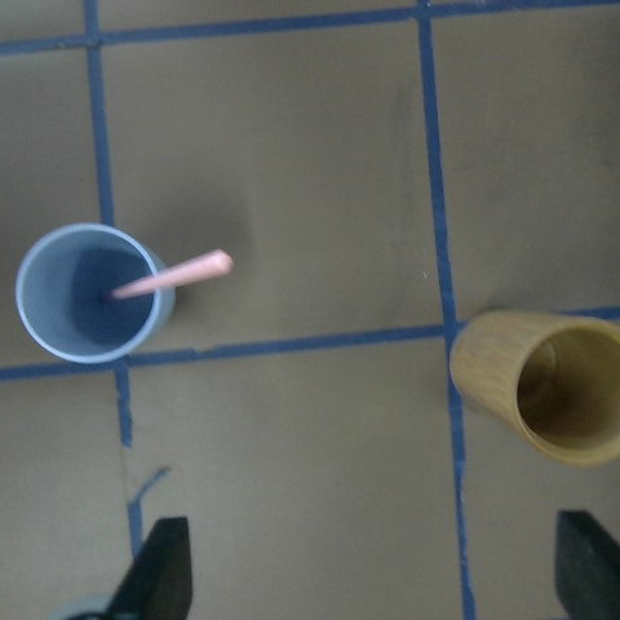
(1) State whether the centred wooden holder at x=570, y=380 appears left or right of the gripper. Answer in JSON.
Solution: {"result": "right"}
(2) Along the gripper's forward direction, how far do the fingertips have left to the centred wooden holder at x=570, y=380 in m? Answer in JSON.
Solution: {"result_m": 0.252}
